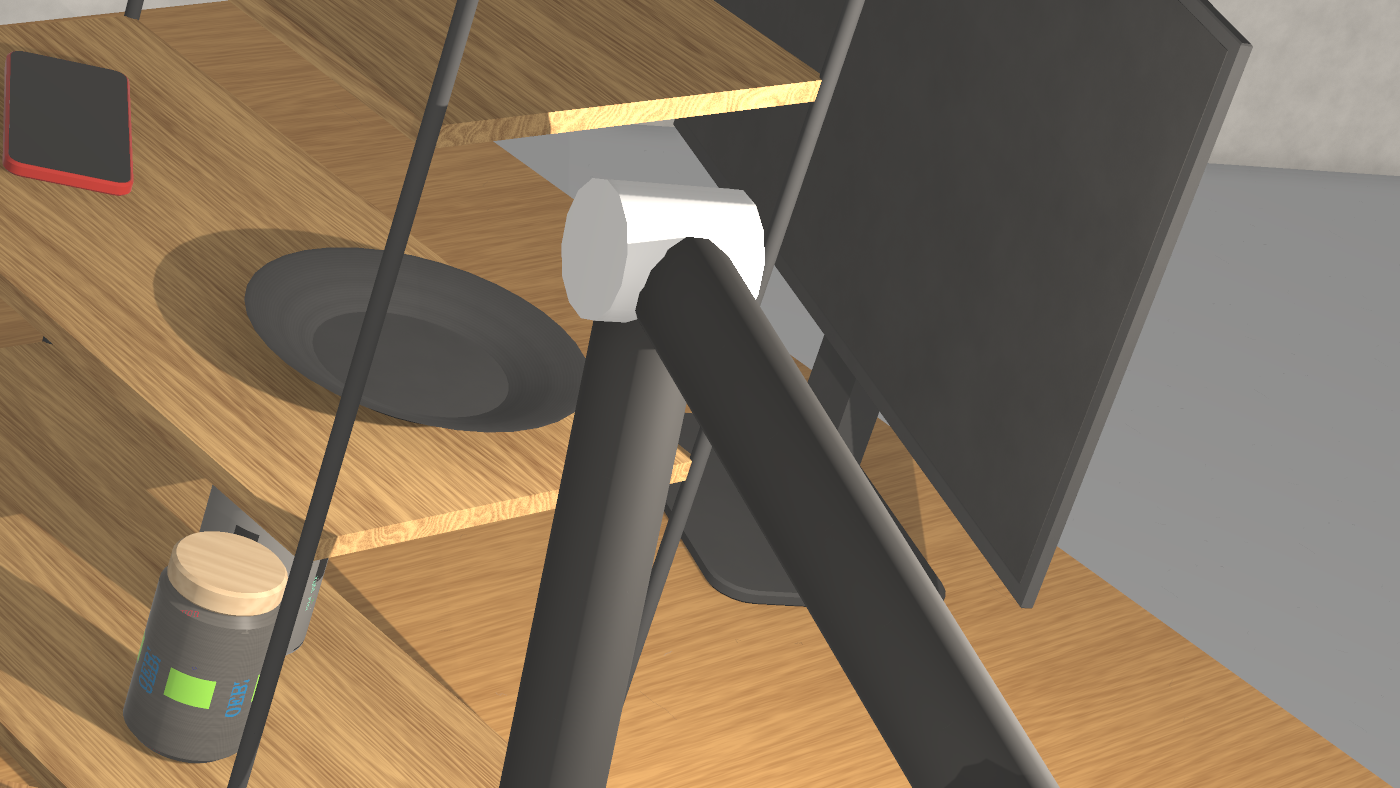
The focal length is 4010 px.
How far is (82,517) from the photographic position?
2.347 m

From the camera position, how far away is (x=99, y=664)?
7.278 ft

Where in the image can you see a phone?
(67, 123)

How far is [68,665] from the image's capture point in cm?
220.8

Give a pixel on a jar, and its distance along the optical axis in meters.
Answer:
(204, 646), 2.119 meters

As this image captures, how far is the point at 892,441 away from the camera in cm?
277.2

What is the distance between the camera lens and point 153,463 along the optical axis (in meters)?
2.426

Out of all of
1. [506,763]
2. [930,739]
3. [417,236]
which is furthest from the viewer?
[417,236]

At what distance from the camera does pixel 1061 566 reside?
2684mm

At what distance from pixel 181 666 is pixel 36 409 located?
36.5 centimetres

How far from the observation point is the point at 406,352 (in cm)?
213.5

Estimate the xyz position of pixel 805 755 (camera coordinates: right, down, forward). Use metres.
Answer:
(0.063, 0.214, 2.378)

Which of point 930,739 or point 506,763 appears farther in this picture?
point 506,763

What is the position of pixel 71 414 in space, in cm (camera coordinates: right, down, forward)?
(-38.4, 1.3, 244.8)

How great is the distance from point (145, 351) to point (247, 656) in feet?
0.595

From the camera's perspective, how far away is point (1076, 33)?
2.325 meters

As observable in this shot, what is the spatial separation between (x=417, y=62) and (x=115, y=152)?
1.257ft

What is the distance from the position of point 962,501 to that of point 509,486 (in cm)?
43.6

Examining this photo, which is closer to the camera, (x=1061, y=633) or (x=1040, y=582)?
(x=1040, y=582)
